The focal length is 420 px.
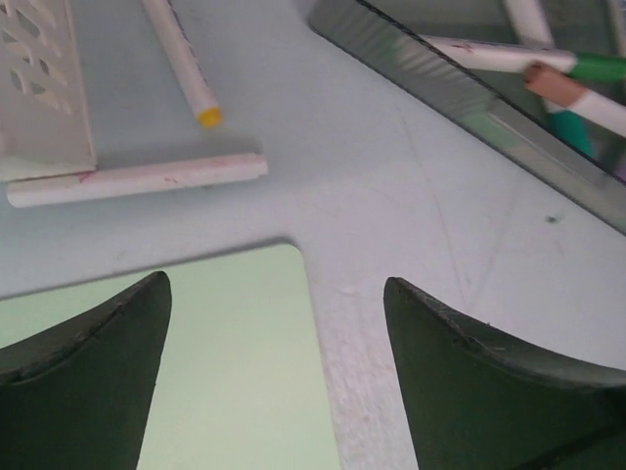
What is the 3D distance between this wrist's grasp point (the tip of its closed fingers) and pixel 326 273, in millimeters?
85

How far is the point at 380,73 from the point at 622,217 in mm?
159

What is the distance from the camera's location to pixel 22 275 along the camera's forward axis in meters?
0.195

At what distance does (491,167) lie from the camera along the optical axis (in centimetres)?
24.7

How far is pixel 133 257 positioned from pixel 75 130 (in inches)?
2.61

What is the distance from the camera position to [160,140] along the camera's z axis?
0.204m

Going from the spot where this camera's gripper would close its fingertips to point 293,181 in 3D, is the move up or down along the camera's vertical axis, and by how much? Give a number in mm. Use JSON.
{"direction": "up", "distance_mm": 46}

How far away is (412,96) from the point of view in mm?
231

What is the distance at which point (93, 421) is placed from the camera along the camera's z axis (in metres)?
0.085

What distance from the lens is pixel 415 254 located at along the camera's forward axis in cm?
24.2

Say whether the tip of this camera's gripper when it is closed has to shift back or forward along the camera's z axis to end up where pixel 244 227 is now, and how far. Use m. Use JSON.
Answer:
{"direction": "forward", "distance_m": 0.069}

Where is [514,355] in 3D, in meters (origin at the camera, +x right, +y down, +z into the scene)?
(0.037, 0.022, 0.081)

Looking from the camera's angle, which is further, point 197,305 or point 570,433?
point 197,305

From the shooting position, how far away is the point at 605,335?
0.914ft

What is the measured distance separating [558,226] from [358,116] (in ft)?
0.460

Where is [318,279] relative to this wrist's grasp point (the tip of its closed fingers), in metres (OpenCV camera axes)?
(0.016, 0.006, 0.083)

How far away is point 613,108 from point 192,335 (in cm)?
24.8

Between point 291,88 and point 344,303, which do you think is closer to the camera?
point 291,88

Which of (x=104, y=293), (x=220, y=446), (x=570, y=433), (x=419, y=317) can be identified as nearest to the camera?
(x=570, y=433)

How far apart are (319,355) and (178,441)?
0.294 ft

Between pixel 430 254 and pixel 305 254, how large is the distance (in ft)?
0.238

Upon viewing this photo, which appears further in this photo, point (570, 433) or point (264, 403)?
point (264, 403)

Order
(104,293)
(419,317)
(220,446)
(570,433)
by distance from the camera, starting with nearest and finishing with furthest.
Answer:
(570,433) → (419,317) → (104,293) → (220,446)

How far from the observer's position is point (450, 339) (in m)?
0.094

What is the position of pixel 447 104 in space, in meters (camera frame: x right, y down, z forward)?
(0.068, -0.067, 0.221)

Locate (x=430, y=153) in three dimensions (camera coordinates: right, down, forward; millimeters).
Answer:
(64, -45, 237)

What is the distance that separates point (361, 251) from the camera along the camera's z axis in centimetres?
23.5
